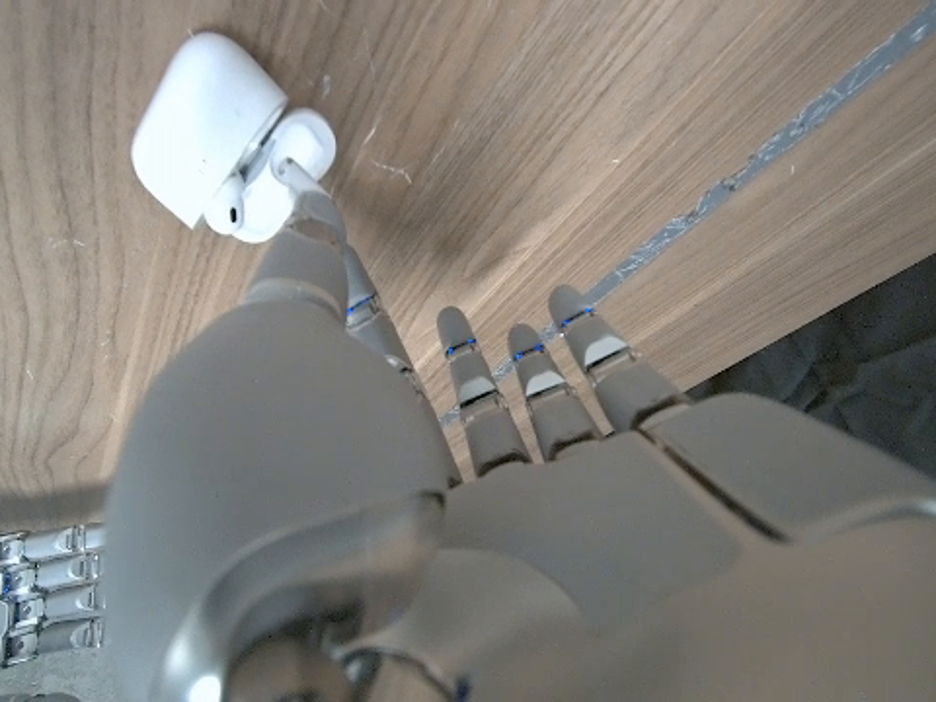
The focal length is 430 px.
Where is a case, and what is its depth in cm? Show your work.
Location: (205, 133)
Opposite edges: (168, 209), (276, 84)
Span in pixels = √((276 − 168)² + (209 − 84)²) = 165 px
Physical span ≈ 5.6 cm
Depth = focal length × physical span / span in pixels = 430 × 5.6 / 165 = 14.6 cm
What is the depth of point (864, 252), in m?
0.330
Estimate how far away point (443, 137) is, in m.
0.181
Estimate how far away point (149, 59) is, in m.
0.139
